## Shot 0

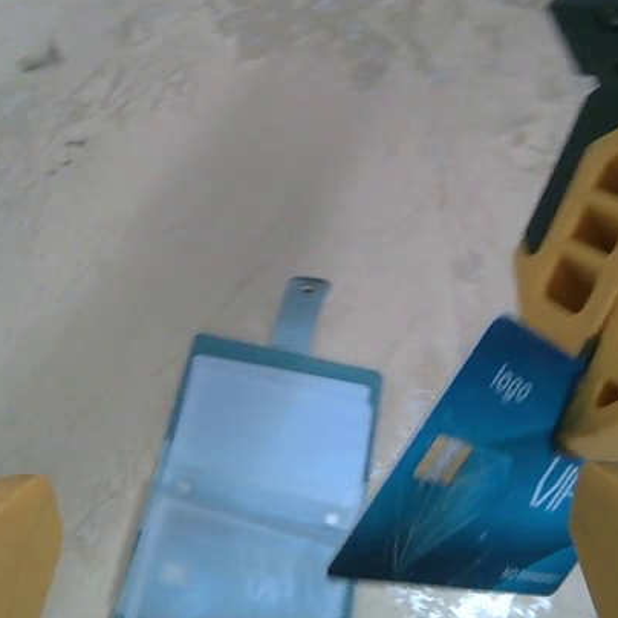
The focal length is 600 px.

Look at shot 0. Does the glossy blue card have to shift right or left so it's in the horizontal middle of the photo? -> left
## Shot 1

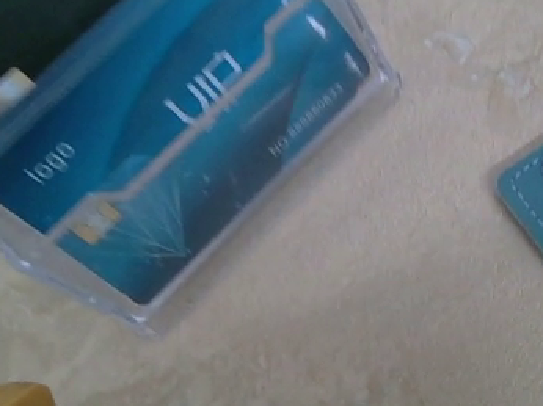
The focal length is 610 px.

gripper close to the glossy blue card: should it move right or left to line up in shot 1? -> left
